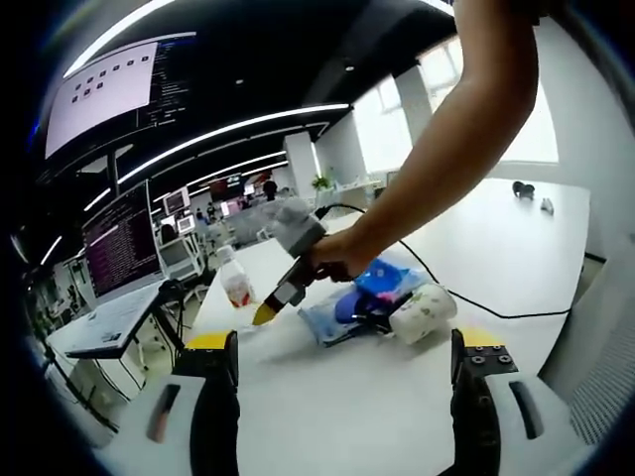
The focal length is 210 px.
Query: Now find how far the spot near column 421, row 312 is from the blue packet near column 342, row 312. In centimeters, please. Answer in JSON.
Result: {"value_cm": 15.5}
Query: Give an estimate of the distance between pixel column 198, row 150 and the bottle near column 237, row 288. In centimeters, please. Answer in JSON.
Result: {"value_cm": 571.4}
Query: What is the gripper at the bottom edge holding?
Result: It isn't holding anything; there is only empty space between its two jaws.
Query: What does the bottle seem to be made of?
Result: It seems to be made of plastic.
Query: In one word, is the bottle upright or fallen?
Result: Upright
